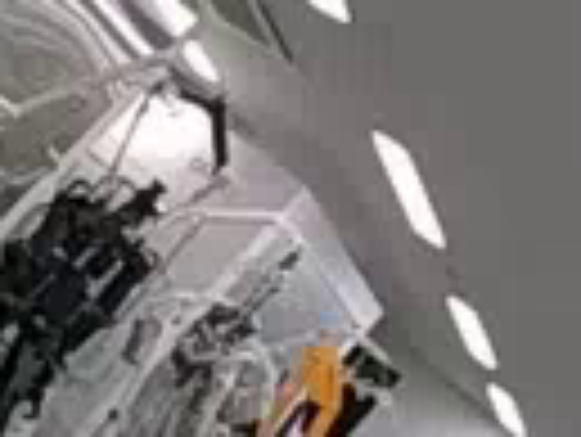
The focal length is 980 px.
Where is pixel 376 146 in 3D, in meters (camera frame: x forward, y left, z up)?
(5.823, -0.504, 0.419)

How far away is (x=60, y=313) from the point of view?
10.923 feet

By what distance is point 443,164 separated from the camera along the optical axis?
5.29 meters

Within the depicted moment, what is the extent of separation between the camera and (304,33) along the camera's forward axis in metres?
5.35

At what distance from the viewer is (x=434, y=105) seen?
477.7 cm

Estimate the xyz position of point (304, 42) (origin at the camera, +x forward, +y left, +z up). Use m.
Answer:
(5.467, -0.073, 0.964)

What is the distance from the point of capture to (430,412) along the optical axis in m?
7.64

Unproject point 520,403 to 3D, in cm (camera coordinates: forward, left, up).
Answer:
(745.7, -176.0, -142.3)

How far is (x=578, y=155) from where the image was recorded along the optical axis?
13.332 feet

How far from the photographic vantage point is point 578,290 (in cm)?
521.4

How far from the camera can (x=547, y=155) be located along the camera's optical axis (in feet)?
14.03

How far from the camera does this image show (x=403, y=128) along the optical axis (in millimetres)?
5327
